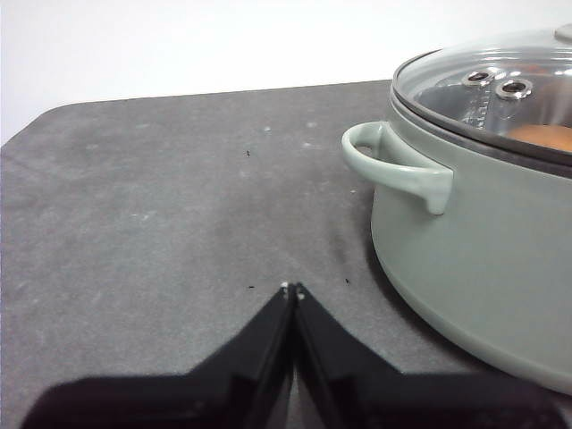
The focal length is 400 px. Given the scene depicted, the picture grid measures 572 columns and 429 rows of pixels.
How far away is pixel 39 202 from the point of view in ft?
1.401

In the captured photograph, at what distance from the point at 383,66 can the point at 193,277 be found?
584mm

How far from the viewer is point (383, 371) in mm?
78

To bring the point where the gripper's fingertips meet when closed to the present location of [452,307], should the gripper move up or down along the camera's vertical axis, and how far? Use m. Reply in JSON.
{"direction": "down", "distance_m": 0.023}

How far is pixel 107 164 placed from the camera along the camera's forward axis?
49.8 cm

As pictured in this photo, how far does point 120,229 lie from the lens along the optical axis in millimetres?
379

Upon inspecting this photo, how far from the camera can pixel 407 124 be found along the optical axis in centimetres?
22.3

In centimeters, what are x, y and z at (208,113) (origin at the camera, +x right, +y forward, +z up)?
(-13.3, 64.4, 16.2)

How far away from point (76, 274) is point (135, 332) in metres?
0.090

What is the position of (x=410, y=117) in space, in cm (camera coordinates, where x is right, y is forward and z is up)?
(6.4, 22.0, 5.3)

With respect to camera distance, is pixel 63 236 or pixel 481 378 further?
pixel 63 236

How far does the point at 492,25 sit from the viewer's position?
72.5 centimetres

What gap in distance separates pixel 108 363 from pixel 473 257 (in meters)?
0.223

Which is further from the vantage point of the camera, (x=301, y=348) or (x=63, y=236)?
(x=63, y=236)

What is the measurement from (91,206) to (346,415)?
0.414 metres

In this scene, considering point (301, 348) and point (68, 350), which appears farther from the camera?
point (68, 350)

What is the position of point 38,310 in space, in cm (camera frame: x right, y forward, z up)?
(-18.4, 29.5, -6.9)

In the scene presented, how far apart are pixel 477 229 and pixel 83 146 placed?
1.710 ft

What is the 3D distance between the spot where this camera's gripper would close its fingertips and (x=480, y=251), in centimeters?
11.0

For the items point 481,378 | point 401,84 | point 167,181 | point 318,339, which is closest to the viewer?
point 481,378

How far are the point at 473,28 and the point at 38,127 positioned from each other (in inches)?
29.20

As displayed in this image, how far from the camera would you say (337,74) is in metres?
0.740

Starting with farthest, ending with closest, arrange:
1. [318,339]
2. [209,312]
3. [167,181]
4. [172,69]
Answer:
[172,69]
[167,181]
[209,312]
[318,339]

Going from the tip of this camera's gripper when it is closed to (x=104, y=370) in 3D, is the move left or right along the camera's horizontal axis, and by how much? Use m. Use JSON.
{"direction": "left", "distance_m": 0.116}

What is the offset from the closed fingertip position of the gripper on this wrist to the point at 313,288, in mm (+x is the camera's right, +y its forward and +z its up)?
(15, 171, -28)

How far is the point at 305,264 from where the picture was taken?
0.326 m

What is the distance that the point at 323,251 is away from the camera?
33.9 cm
